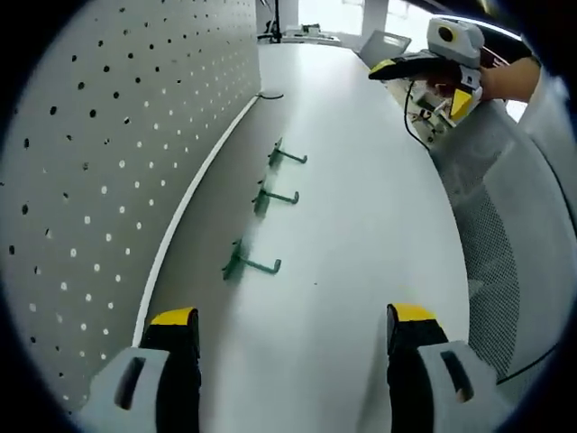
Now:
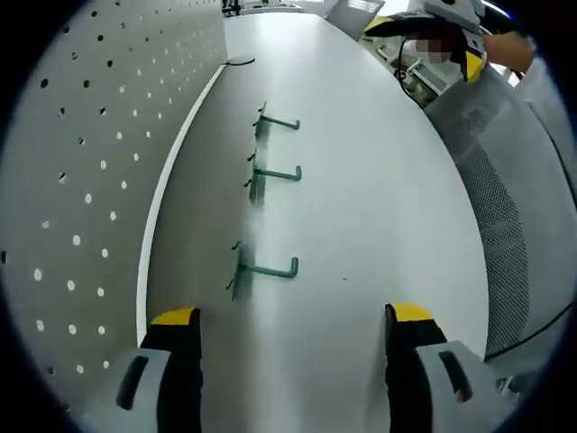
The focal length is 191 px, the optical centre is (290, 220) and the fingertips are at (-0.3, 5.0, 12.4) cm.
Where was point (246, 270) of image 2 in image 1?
[240, 261]
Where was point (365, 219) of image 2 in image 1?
[345, 240]
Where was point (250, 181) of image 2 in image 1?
[256, 199]
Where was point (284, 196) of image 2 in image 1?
[282, 214]
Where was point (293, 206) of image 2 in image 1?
[287, 222]
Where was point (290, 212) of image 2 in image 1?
[283, 226]
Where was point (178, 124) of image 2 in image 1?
[207, 148]
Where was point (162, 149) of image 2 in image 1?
[188, 171]
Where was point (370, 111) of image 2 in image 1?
[373, 151]
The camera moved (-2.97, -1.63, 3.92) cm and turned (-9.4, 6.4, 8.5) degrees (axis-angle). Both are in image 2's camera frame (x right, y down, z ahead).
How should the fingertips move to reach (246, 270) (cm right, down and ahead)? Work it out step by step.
Same point in image 1: (240, 261)
Lens distortion: small
Corrected for the turn = (240, 261) rotated by (9.4, -6.4, -8.5) degrees = (222, 239)
Parallax in y = 239 - 270 = -31 px
Pixels from centre = 239 - 220 = 19 px
Depth = (focal length * move down - pixels from centre * move ahead) / parallax = (191 * (-1.63) - 19 * 3.92) / (-31) = (-311.33 - 74.48) / (-31) = -385.81 / (-31) = 12.4 cm
Right of the camera: about -3.1 cm
Down from the camera: about 3.4 cm
From the fingertips = (right, down, depth) - fingertips = (-3.1, 3.4, 12.4) - (-0.3, 5.0, 12.4) = (-2.8, -1.6, 0.0) cm
Would the fingertips close on that exact spot? maybe
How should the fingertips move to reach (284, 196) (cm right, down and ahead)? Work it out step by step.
Same point in image 1: (282, 214)
Lens distortion: small
Corrected for the turn = (282, 214) rotated by (9.4, -6.4, -8.5) degrees = (257, 185)
Parallax in x = 257 - 284 = -27 px
Pixels from centre = 257 - 290 = -33 px
Depth = (focal length * move right - pixels from centre * move ahead) / parallax = (191 * (-2.97) - (-33) * 3.92) / (-27) = (-567.27 - (-129.36)) / (-27) = -437.91 / (-27) = 16.2 cm
Right of the camera = (x - centre x) * depth / focal length = (284 - 290) * 16.2 / 191 = -0.5 cm
Down from the camera = (y - centre y) * depth / focal length = (196 - 220) * 16.2 / 191 = -2.0 cm
From the fingertips = (right, down, depth) - fingertips = (-0.5, -2.0, 16.2) - (-0.3, 5.0, 12.4) = (-0.2, -7.0, 3.8) cm
Would the fingertips close on that exact spot? no
